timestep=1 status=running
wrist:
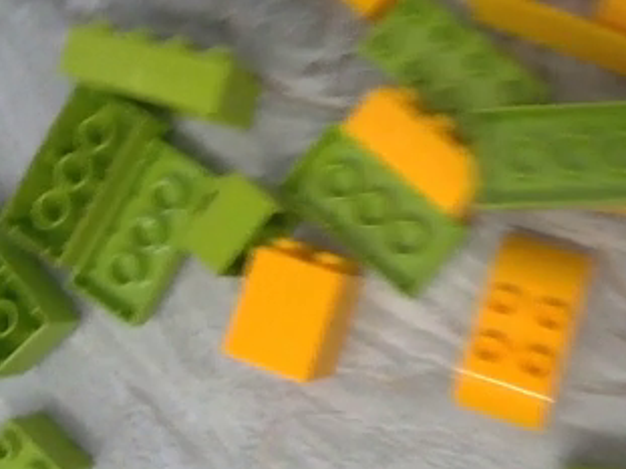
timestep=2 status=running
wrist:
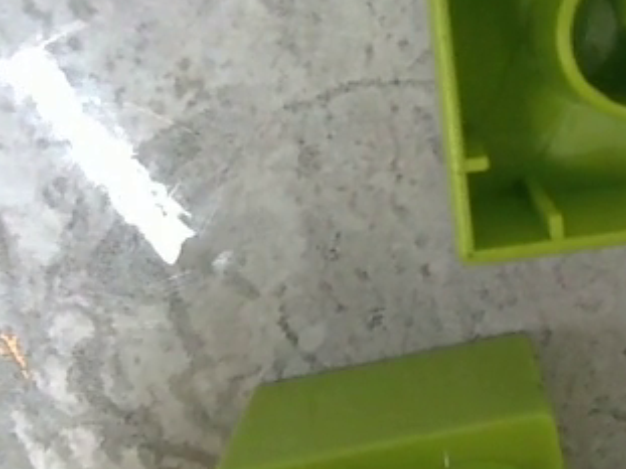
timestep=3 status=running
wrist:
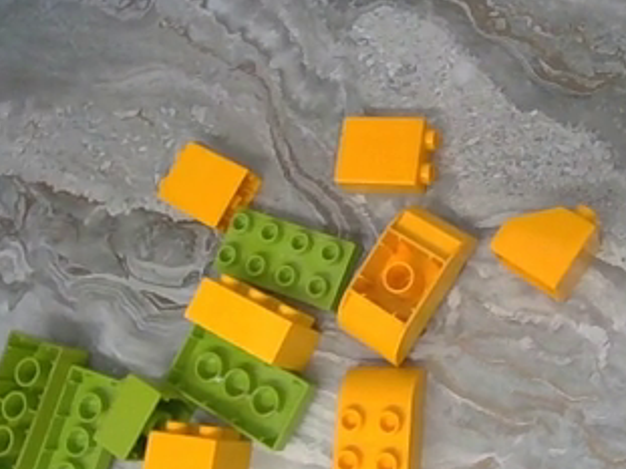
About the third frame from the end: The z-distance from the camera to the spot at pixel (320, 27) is 302 mm.
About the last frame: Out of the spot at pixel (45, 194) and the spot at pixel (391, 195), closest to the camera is the spot at pixel (391, 195).
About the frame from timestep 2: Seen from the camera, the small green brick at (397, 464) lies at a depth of 69 mm.
